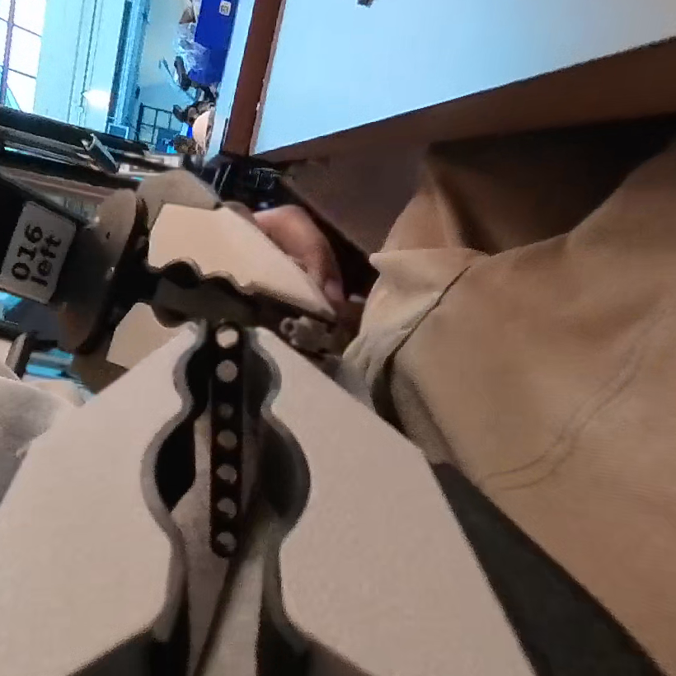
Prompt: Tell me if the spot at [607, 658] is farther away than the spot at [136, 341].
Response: no

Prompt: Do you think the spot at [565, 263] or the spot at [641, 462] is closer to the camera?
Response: spot at [641, 462]

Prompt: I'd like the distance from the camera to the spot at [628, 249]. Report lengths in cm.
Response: 19.0

